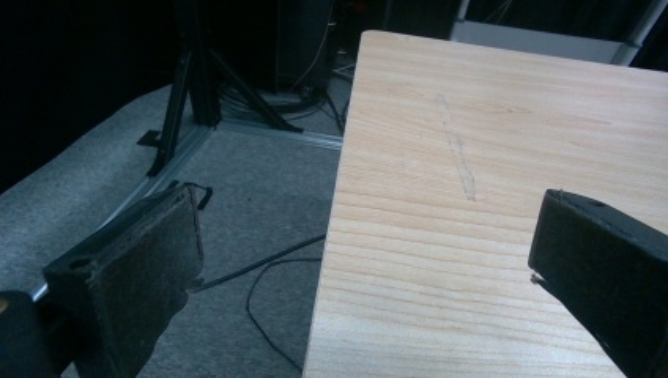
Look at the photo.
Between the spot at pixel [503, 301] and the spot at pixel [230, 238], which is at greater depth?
Farther: the spot at pixel [230, 238]
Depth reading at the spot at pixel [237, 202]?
The depth is 101.8 cm.
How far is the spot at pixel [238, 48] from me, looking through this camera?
133.5 cm from the camera.
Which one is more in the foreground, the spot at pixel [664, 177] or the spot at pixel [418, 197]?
Closer: the spot at pixel [418, 197]
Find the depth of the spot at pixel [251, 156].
It's about 118.6 cm away.
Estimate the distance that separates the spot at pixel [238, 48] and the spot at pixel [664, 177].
approx 135.7 cm
